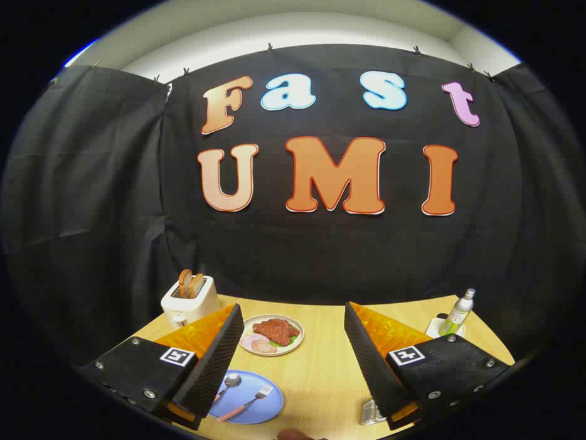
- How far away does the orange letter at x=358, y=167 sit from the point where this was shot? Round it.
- 0.66 m
